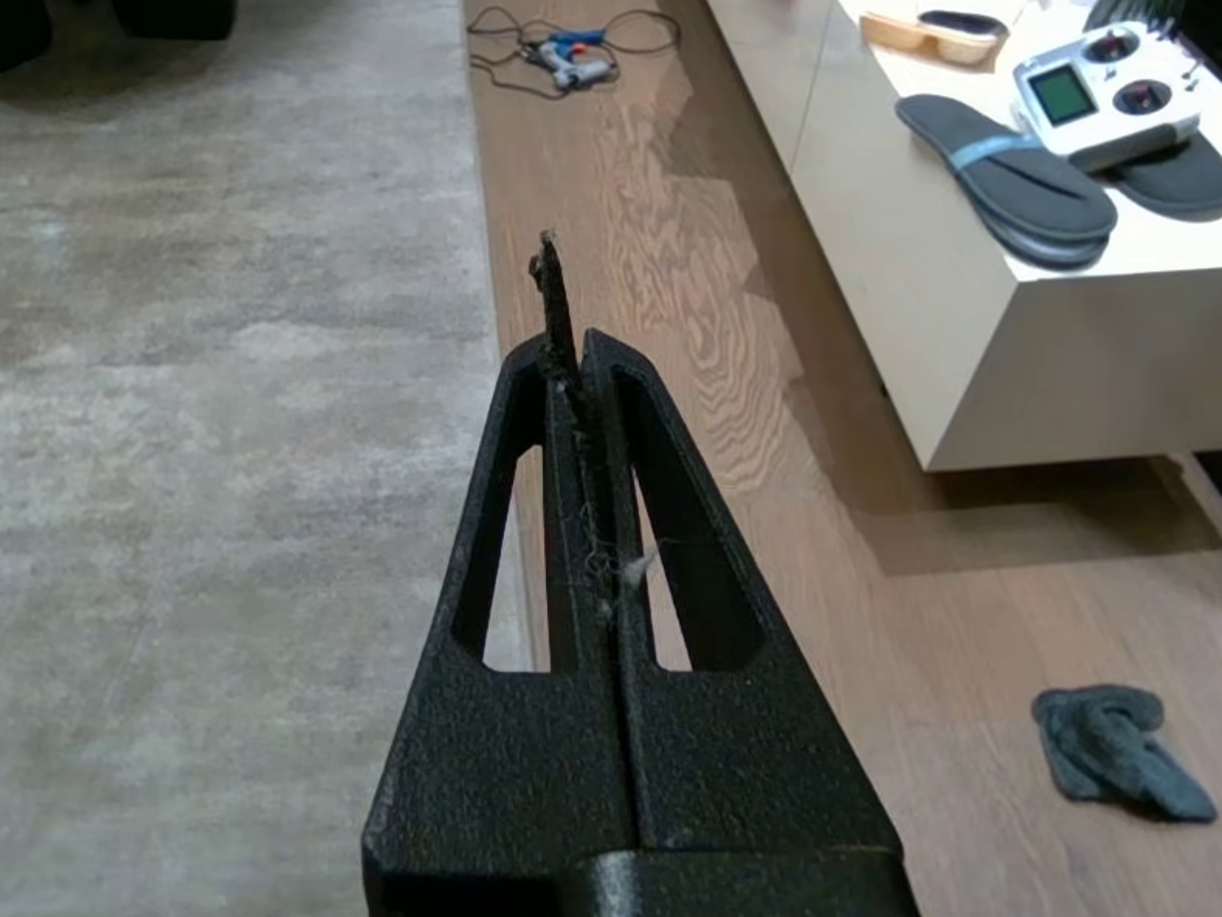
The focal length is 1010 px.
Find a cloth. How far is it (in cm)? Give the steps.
Pixel: (1117, 748)
Edges: (1115, 804), (1140, 689)
Span in the image = sqrt((1140 - 1115)^2 + (804 - 689)^2) = 118 px
Real span ≈ 12.1 cm
Distance = focal length * real span / span in the image = 1010 * 12.1 / 118 = 103.6 cm
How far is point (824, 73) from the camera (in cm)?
135.8
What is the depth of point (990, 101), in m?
1.116
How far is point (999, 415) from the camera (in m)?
1.086
